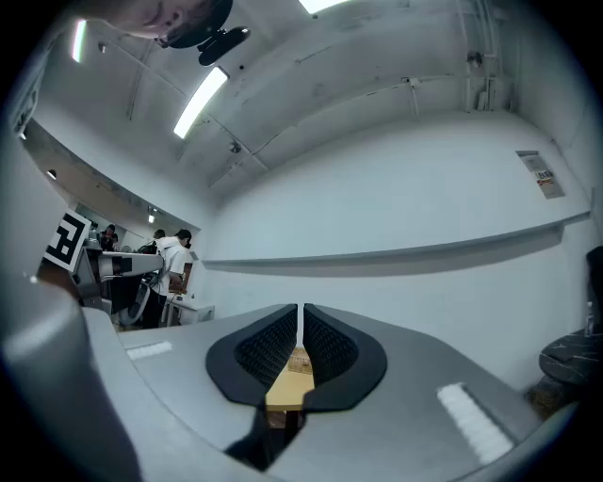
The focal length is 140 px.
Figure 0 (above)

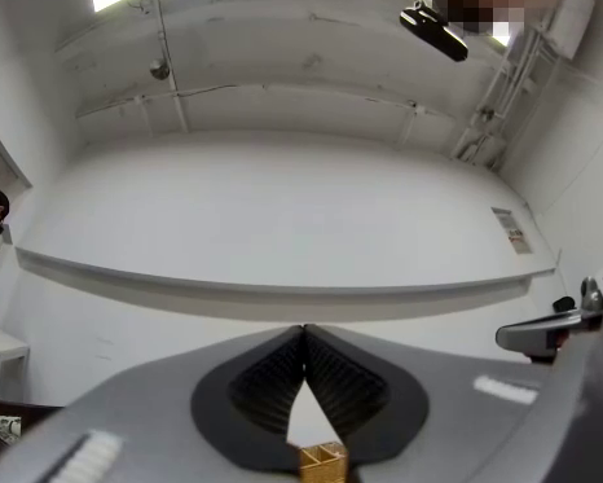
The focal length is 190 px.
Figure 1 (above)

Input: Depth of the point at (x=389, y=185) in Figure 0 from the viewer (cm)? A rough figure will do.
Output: ~103 cm.
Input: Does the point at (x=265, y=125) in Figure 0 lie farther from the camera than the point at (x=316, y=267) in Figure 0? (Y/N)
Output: Y.
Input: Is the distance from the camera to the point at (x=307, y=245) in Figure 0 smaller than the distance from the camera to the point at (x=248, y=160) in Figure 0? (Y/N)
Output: Y.
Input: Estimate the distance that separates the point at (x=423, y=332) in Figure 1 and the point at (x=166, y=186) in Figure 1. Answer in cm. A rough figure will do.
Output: ~197 cm.
